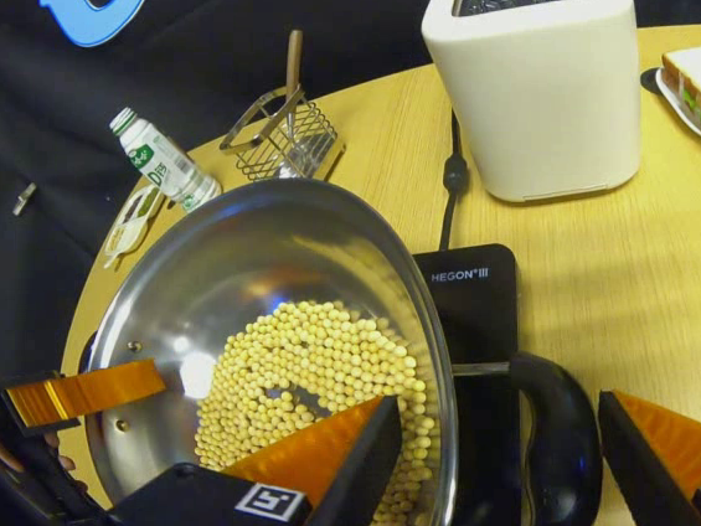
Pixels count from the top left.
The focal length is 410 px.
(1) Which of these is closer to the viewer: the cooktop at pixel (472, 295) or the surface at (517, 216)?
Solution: the cooktop at pixel (472, 295)
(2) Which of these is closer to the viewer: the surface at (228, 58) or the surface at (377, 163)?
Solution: the surface at (377, 163)
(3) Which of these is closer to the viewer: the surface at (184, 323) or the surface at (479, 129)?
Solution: the surface at (479, 129)
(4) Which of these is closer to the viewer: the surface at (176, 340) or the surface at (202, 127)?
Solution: the surface at (176, 340)
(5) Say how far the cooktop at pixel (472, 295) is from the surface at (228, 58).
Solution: 72.9 cm
